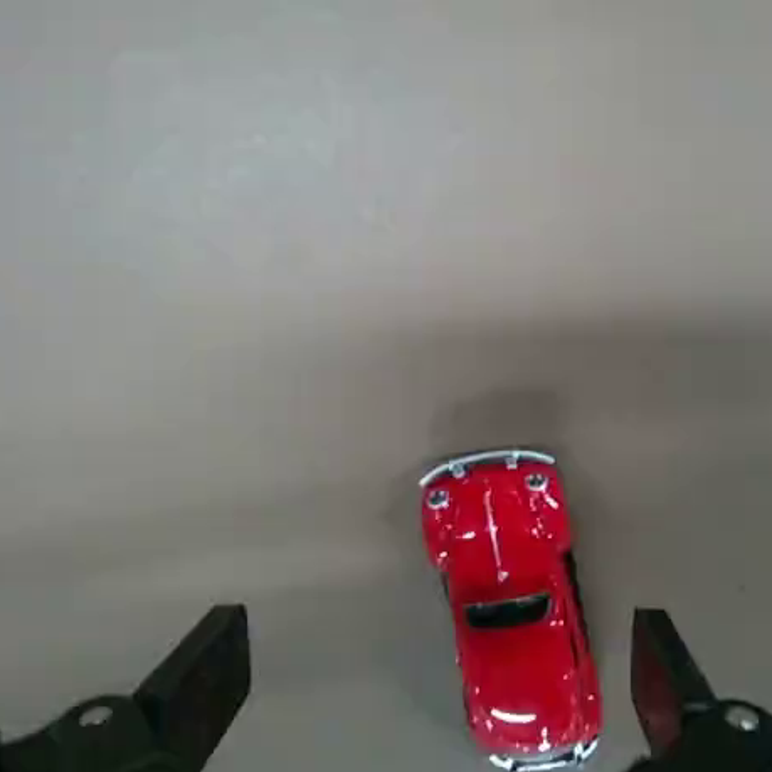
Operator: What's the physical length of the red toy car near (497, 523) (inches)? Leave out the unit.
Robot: 4.3
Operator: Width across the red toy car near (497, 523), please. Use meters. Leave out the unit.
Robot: 0.040
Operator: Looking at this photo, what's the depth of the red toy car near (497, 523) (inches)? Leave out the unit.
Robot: 7.7
